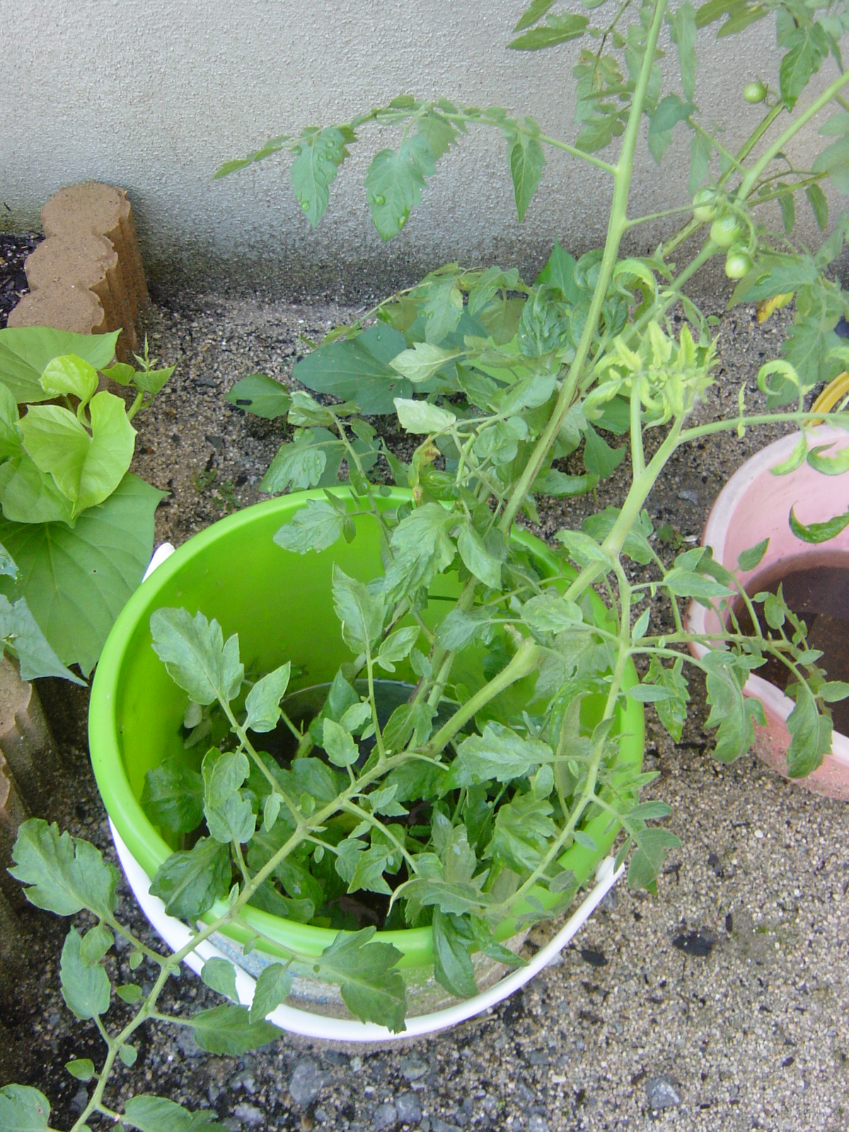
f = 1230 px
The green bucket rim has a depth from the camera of 62.5 centimetres.
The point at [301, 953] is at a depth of 59.0 centimetres.
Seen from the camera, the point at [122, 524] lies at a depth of 88.4 centimetres.
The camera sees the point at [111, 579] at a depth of 86.9 centimetres.
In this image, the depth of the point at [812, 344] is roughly 64.9 centimetres.
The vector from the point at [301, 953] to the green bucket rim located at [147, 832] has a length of 10.2 centimetres.
